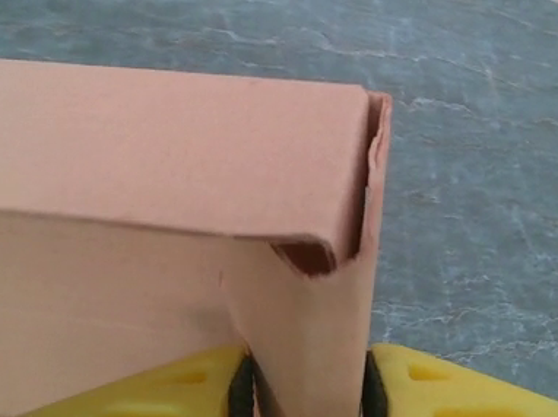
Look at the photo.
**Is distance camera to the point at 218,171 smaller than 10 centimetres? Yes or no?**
Yes

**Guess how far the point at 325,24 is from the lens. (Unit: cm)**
Around 36.2 centimetres

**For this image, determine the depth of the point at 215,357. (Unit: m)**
Around 0.086 metres

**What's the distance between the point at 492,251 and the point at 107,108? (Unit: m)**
Around 0.252 metres

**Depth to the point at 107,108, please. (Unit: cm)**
Around 8.3 centimetres

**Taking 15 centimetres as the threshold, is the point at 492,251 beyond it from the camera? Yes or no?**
Yes

